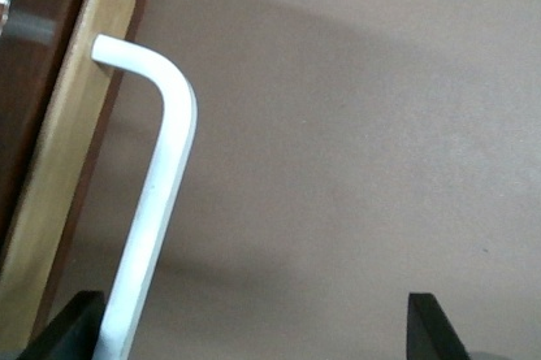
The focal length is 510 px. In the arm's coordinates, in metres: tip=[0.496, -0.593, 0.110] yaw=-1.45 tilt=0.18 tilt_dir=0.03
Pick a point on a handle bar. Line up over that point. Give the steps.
Handle bar: at (159, 202)
Where the gripper would land: (269, 258)
Gap right in the picture ≈ -0.023 m
Gap up in the picture ≈ 0.040 m
Picture right, in the arm's axes = (cos(yaw), sin(yaw)) = (cos(-1.45), sin(-1.45)) = (0.121, -0.993)
Picture up, in the arm's axes = (-sin(yaw), cos(yaw)) = (0.993, 0.121)
Move = gap right × picture right + gap up × picture up = -0.023 × (0.121, -0.993) + 0.040 × (0.993, 0.121) = (0.037, 0.028) m
New position = tip + move = (0.496, -0.593) + (0.037, 0.028) = (0.533, -0.565) m
Distance to move = √(0.037² + 0.028²) = 0.046 m
Lined up before the move (within 0.02 m)? 0.046 ≥ 0.02, so no
